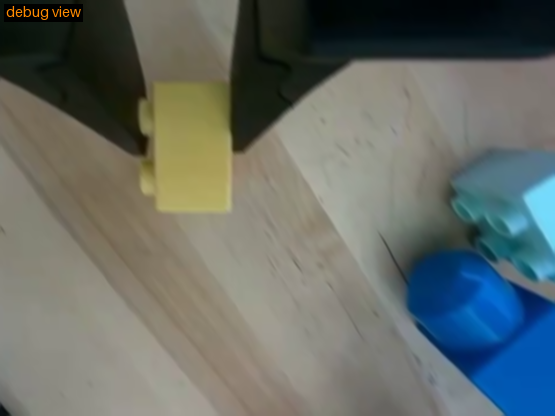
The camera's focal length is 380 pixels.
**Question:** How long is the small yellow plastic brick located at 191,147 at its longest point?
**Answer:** 3.1 cm.

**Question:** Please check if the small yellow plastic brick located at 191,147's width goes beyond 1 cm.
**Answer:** yes

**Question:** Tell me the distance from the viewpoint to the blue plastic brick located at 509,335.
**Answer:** It's about 10.2 cm away.

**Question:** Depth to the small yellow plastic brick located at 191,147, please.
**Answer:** The camera is 9.2 cm from the small yellow plastic brick located at 191,147.

